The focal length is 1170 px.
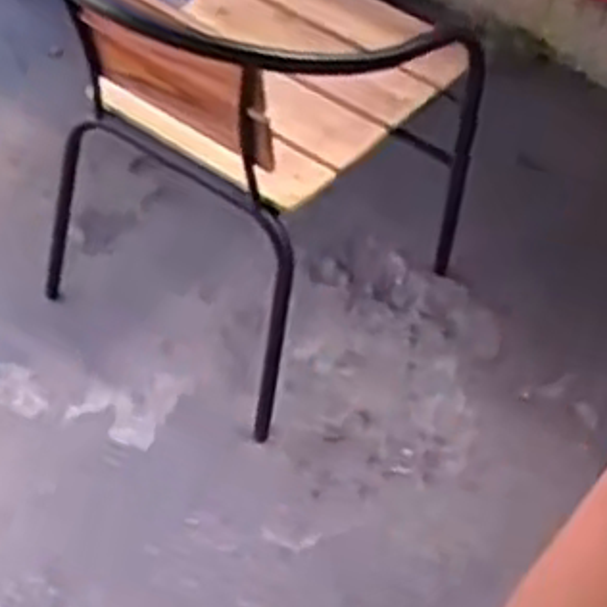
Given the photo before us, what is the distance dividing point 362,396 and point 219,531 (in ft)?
1.122

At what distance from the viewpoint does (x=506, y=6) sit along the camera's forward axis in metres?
2.365

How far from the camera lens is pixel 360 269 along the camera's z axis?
1941mm

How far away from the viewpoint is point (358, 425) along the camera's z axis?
179.0cm

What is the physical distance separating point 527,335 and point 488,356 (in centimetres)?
8.8

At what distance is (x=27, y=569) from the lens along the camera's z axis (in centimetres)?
154.2

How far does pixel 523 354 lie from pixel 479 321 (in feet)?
0.280

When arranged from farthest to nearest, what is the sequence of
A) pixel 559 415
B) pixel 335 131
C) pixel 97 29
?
pixel 559 415
pixel 335 131
pixel 97 29

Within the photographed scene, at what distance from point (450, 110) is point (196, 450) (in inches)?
23.70

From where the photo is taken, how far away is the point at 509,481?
5.523ft

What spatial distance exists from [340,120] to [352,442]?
1.526 feet

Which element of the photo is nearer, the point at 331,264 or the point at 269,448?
the point at 269,448

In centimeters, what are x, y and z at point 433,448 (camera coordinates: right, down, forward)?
(18.9, 21.2, 173.0)

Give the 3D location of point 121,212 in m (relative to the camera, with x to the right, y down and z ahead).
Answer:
(-0.306, -0.154, 1.947)

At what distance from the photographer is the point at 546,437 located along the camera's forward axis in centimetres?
173.9

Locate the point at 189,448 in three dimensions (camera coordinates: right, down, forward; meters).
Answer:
(-0.164, 0.208, 1.668)

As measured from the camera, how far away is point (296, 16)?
169.9 cm

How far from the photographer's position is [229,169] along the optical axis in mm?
1482

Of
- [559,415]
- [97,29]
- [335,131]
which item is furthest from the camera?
[559,415]

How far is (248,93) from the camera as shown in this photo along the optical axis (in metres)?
1.293

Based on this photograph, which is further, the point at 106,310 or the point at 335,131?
the point at 106,310

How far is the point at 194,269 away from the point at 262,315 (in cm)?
13.2

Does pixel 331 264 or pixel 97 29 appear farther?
pixel 331 264
